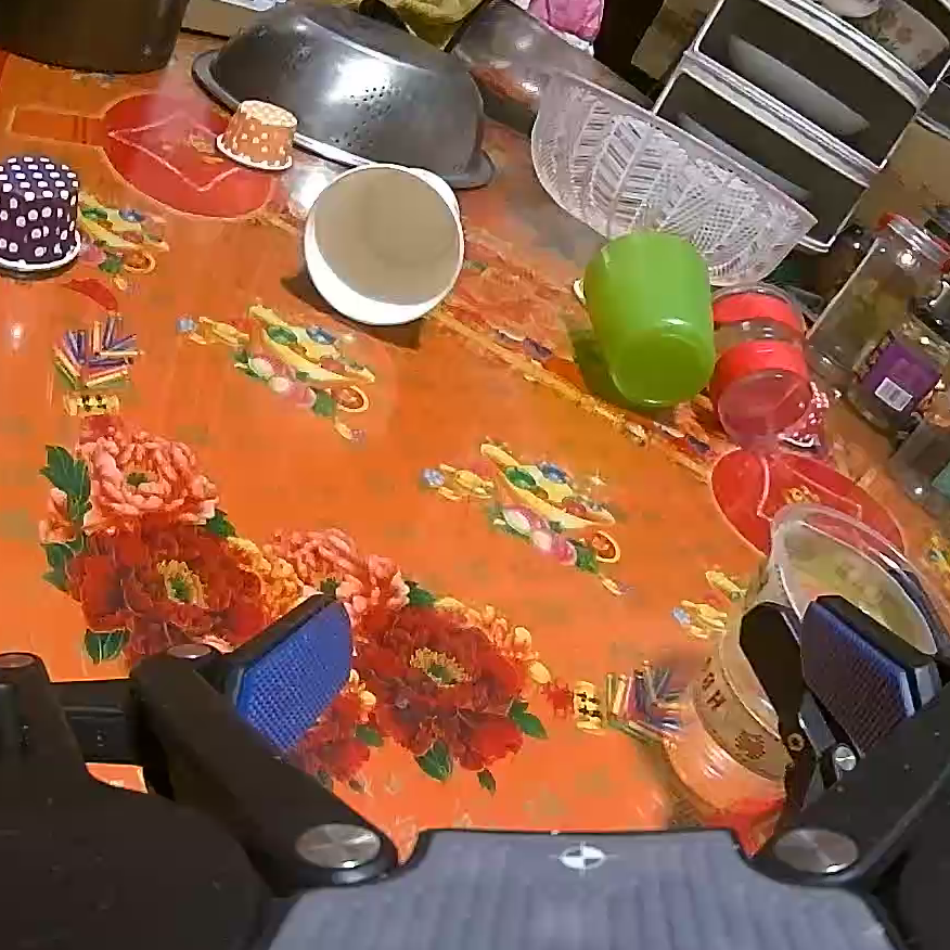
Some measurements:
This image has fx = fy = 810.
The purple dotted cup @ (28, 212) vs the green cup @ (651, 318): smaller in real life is the purple dotted cup.
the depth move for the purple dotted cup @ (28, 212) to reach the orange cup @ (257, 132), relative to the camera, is farther
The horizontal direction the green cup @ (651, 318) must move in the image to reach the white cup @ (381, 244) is left.
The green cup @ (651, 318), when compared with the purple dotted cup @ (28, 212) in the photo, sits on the right.
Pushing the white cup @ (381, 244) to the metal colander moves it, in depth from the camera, farther
